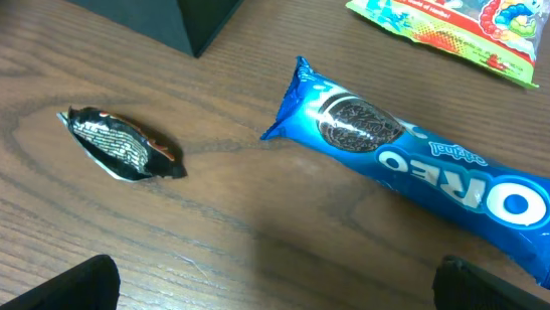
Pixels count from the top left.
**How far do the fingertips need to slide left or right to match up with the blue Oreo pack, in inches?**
Right by 5.1 inches.

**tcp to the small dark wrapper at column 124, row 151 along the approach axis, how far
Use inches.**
4.1 inches.

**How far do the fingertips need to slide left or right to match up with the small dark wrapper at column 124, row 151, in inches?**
Left by 3.5 inches.

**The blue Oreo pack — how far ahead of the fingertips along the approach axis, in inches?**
2.6 inches.

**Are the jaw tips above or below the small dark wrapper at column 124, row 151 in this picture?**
Below.

